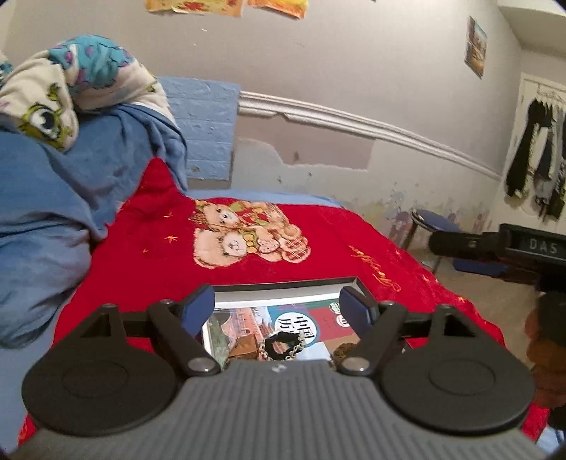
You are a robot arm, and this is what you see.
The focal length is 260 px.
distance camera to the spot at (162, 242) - 0.6 metres
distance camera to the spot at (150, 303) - 0.4 metres
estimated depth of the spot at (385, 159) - 1.4 metres
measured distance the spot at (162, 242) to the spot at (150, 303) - 0.2 metres
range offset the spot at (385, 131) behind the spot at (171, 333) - 1.2 metres
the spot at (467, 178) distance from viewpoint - 1.8 metres
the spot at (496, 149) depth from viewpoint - 1.8 metres
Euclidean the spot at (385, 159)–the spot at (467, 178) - 1.1 metres
